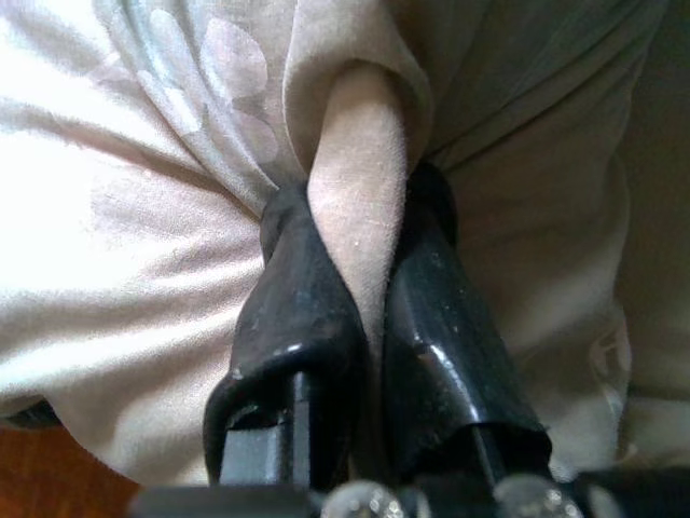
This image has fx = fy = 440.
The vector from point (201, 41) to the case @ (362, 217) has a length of 44 millimetres.
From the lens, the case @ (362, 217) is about 60 millimetres away.
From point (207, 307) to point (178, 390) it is 18 millimetres.
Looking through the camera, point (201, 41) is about 75 millimetres away.
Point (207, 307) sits 90 millimetres from the camera.
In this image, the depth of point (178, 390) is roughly 90 millimetres.
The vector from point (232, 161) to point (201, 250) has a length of 20 millimetres.
